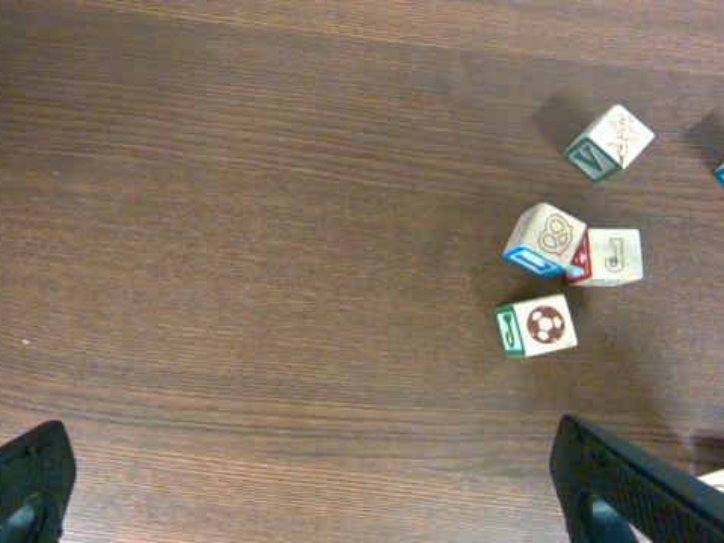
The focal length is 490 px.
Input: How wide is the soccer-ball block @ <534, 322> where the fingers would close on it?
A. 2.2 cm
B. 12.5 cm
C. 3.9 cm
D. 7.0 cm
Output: C
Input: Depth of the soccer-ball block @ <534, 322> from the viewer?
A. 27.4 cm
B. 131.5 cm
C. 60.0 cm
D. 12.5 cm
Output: A
